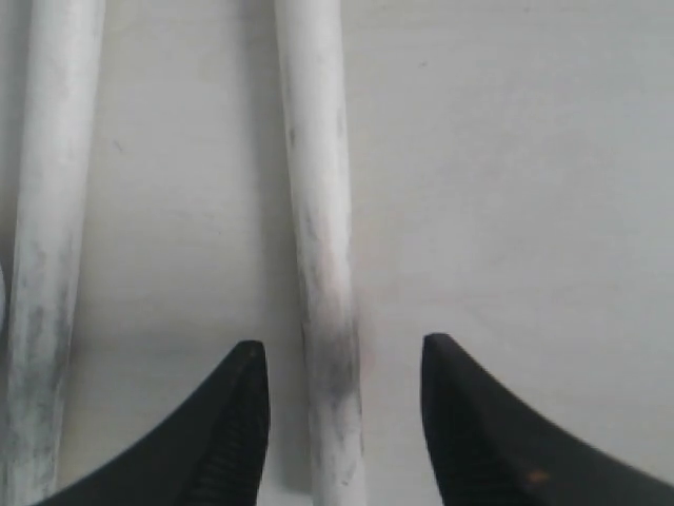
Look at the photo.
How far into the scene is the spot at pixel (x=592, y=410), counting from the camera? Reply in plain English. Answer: Close to 0.143m.
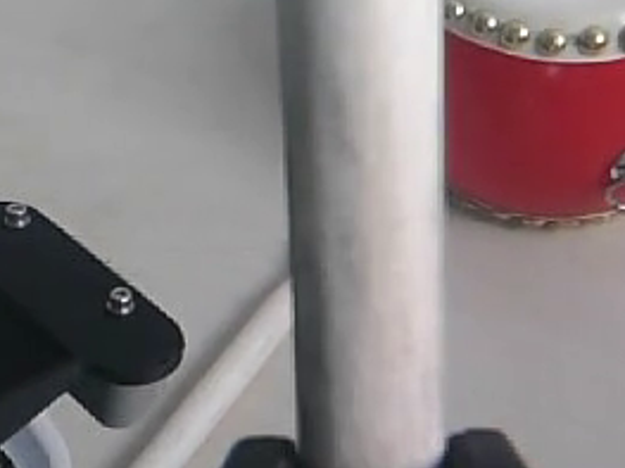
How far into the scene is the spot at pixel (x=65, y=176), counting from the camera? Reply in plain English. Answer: Close to 0.491m.
